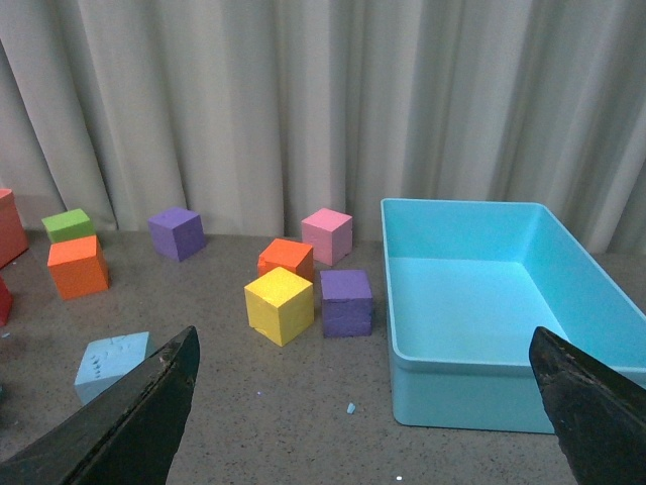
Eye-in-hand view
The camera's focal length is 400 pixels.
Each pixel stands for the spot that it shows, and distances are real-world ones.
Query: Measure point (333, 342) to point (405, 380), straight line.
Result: About 152 mm
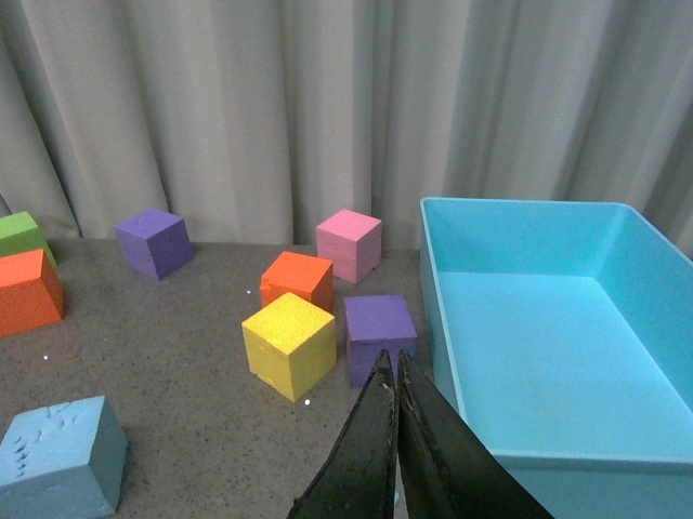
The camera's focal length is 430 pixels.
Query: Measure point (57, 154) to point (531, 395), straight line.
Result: About 638 mm
